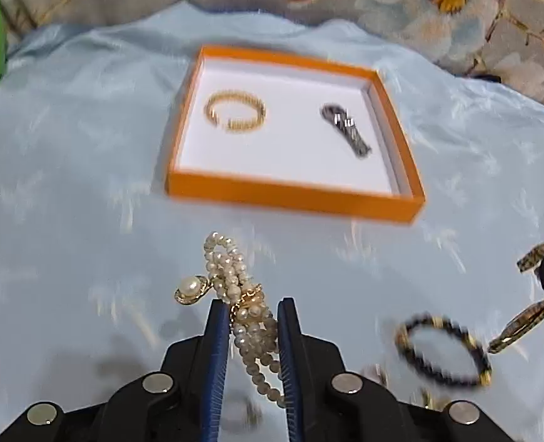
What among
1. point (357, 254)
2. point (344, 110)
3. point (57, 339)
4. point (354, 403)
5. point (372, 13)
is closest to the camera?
point (354, 403)

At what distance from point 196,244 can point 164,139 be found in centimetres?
12.4

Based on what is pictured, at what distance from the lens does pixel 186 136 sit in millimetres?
339

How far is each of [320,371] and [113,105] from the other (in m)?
0.354

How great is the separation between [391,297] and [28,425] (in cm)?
24.2

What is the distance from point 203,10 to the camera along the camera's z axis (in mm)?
452

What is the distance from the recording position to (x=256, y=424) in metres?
0.182

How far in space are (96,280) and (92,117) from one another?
0.614ft

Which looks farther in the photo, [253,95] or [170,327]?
[253,95]

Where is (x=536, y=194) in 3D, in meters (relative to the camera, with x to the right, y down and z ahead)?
(0.324, -0.029, 0.388)

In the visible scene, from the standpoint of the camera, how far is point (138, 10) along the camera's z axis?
433 mm

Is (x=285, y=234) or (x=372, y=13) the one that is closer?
(x=285, y=234)

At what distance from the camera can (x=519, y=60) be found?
507mm

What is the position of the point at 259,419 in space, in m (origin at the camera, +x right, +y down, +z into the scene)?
(-0.005, 0.105, 0.184)

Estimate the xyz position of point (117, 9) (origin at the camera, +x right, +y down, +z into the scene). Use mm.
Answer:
(-202, -281, 427)

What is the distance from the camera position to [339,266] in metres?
0.273

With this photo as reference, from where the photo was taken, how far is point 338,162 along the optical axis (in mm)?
356

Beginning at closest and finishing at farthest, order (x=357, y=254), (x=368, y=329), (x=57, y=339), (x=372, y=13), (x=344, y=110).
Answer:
(x=57, y=339), (x=368, y=329), (x=357, y=254), (x=344, y=110), (x=372, y=13)

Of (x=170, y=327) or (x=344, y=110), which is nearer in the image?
(x=170, y=327)

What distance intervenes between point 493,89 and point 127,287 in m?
0.594

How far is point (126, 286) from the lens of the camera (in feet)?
0.743

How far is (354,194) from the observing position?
0.292 m

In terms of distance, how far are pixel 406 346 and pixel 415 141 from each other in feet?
0.876
